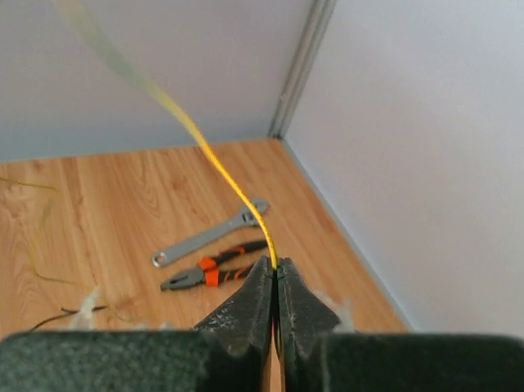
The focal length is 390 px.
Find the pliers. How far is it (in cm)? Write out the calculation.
Location: (207, 272)
Opposite edges: (210, 257), (219, 283)
Span in pixels = √((219 − 210)² + (283 − 257)²) = 28 px
Physical span ≈ 4.6 cm
Distance from the camera = focal length × physical span / span in pixels = 390 × 4.6 / 28 = 64.1 cm
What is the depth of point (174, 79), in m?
0.734
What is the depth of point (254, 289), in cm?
10.7
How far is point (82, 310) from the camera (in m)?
0.530
